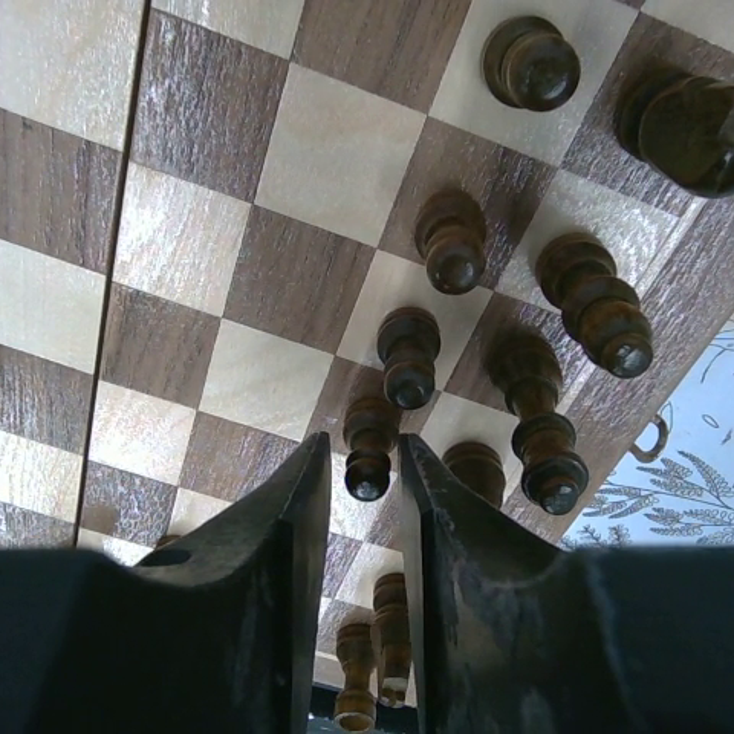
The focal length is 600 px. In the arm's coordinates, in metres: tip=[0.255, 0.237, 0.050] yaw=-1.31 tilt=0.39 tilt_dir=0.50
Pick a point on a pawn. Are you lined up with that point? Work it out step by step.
Pawn: at (369, 473)
Spot straight below the gripper: (359, 451)
Offset right in the image ≈ 0.003 m
Offset up in the image ≈ 0.001 m
Image right, in the arm's axes = (cos(yaw), sin(yaw)) = (cos(-1.31), sin(-1.31)) = (0.258, -0.966)
Image up, in the arm's axes = (-sin(yaw), cos(yaw)) = (0.966, 0.258)
Move = offset right × image right + offset up × image up = 0.003 × (0.258, -0.966) + 0.001 × (0.966, 0.258) = (0.002, -0.003) m
New position = tip + move = (0.255, 0.237) + (0.002, -0.003) = (0.257, 0.234) m
Length of the move = √(0.002² + (-0.003)²) = 0.004 m
Lined up (within 0.02 m)? 0.004 < 0.02, so yes
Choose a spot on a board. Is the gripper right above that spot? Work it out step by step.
Board: at (57, 306)
Spot straight below the gripper: (359, 451)
Offset right in the image ≈ -0.078 m
Offset up in the image ≈ 0.032 m
Image right, in the arm's axes = (cos(yaw), sin(yaw)) = (cos(-1.31), sin(-1.31)) = (0.258, -0.966)
Image up, in the arm's axes = (-sin(yaw), cos(yaw)) = (0.966, 0.258)
Move = offset right × image right + offset up × image up = -0.078 × (0.258, -0.966) + 0.032 × (0.966, 0.258) = (0.011, 0.084) m
New position = tip + move = (0.255, 0.237) + (0.011, 0.084) = (0.266, 0.321) m
Length of the move = √(0.011² + 0.084²) = 0.085 m
Lined up (within 0.02 m)? 0.085 ≥ 0.02, so no
